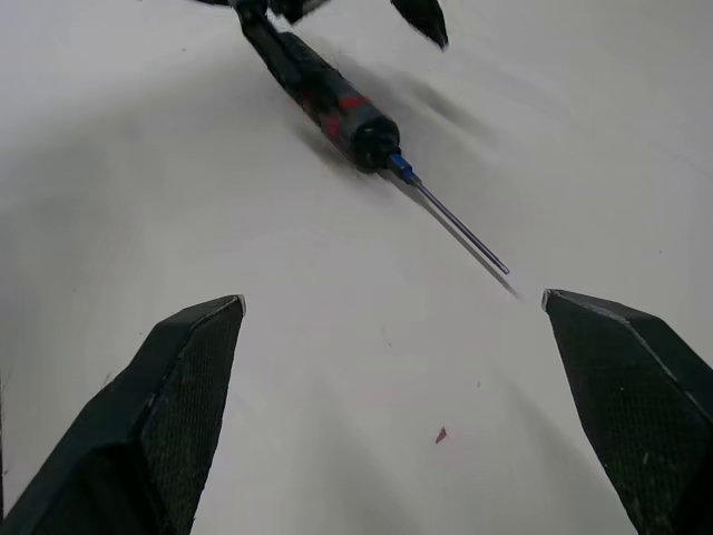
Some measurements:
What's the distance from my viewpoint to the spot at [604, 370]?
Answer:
3.1 inches
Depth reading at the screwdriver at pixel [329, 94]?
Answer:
10.8 inches
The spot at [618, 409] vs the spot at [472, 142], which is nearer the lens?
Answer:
The spot at [618, 409]
